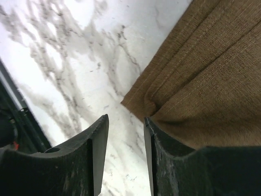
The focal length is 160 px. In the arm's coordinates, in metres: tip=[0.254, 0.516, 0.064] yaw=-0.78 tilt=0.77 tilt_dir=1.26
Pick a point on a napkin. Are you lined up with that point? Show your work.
Napkin: pixel (204, 81)
Spot straight below the gripper: (140, 109)
Error right in the picture ≈ 0.065 m
Error up in the picture ≈ 0.033 m
Picture right, in the arm's axes = (cos(yaw), sin(yaw)) = (cos(-0.78), sin(-0.78)) = (0.711, -0.703)
Picture up, in the arm's axes = (-sin(yaw), cos(yaw)) = (0.703, 0.711)
Move = error right × picture right + error up × picture up = 0.065 × (0.711, -0.703) + 0.033 × (0.703, 0.711) = (0.069, -0.022) m
Goal = tip + move = (0.254, 0.516) + (0.069, -0.022) = (0.323, 0.494) m
Distance to move = √(0.069² + (-0.022)²) = 0.072 m
Lined up (within 0.02 m)? 0.072 ≥ 0.02, so no
